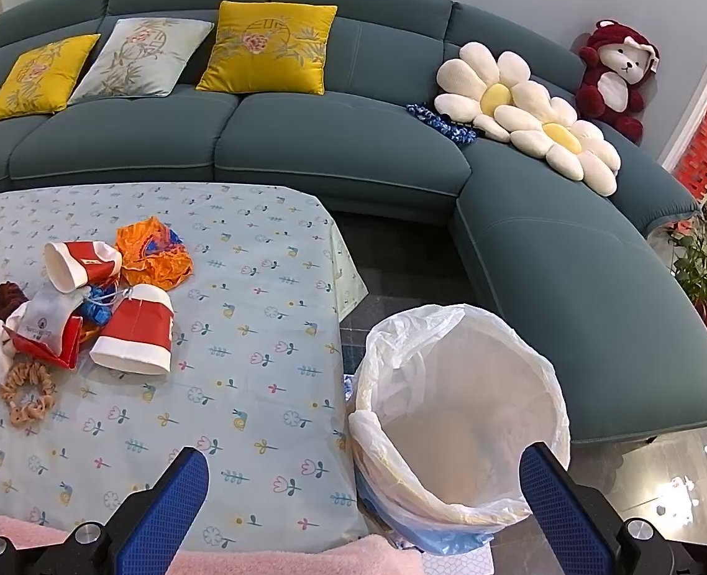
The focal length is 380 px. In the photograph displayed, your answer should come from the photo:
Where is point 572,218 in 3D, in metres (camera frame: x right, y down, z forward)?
(0.575, -0.202, 0.900)

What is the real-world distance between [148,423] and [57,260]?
0.214 meters

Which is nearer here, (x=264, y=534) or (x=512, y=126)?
(x=264, y=534)

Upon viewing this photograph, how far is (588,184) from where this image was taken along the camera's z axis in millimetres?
1159

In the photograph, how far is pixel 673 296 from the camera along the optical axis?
0.794 m

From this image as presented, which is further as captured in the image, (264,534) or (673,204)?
(673,204)

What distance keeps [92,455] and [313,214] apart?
0.454 meters

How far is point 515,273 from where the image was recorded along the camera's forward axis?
75.5cm

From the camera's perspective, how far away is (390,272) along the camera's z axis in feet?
4.047

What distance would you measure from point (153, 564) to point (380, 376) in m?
0.321

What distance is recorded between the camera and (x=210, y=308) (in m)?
0.422

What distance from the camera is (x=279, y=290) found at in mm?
464

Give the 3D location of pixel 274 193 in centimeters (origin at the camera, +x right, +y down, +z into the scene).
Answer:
(-13.0, -15.8, 62.3)

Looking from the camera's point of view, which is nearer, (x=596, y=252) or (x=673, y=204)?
(x=596, y=252)

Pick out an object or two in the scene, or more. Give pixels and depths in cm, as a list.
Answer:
- white plastic bag (463, 405): 51.9 cm

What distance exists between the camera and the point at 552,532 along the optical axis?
76 millimetres

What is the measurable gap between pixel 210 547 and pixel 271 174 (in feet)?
2.889

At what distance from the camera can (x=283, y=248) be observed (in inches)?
20.54
